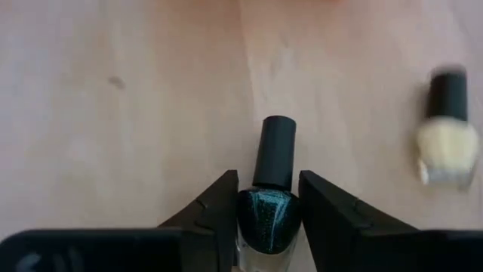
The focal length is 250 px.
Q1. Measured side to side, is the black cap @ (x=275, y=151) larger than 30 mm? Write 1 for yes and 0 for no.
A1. 0

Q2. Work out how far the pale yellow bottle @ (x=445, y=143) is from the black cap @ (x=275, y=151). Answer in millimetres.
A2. 80

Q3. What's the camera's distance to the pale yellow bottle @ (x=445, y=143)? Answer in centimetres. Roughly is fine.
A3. 11

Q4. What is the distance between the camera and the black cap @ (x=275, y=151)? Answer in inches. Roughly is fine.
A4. 4

